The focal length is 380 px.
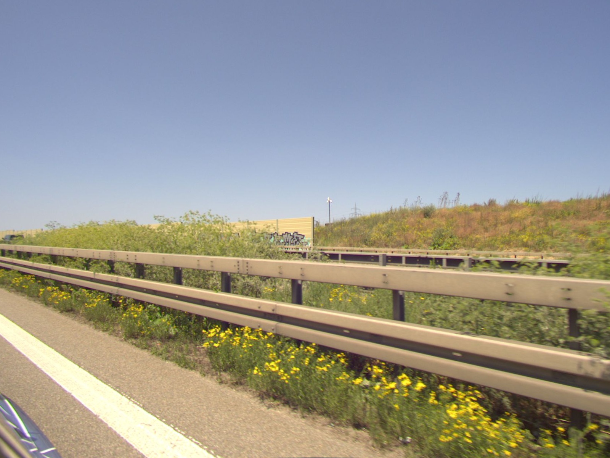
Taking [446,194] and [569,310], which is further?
[446,194]

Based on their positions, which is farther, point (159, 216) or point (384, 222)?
point (384, 222)

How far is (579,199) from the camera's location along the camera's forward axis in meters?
29.7

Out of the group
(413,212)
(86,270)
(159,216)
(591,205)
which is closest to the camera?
(159,216)

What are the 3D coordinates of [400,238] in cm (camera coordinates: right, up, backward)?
(817, -81, -3225)

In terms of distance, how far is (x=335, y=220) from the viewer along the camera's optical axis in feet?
142

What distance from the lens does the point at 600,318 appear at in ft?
7.62

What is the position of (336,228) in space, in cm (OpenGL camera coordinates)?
(333, 2, -3908)

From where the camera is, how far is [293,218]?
3853 cm

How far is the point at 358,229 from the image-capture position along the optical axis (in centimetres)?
3728

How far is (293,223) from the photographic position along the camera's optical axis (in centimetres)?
3855

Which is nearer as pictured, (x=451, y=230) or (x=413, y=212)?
(x=451, y=230)

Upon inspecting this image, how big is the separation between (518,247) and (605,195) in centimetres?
1102

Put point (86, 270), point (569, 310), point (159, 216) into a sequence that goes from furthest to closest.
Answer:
point (86, 270), point (159, 216), point (569, 310)

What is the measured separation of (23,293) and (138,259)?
527 centimetres

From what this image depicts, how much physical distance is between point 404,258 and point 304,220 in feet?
103

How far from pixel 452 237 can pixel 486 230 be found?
2.89m

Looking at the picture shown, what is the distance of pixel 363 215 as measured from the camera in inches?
1639

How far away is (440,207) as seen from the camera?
120 feet

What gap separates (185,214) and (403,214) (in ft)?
107

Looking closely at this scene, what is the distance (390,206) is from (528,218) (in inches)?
545

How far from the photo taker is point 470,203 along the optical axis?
113 feet

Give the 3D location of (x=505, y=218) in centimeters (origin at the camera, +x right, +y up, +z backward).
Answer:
(1618, 80, -3003)
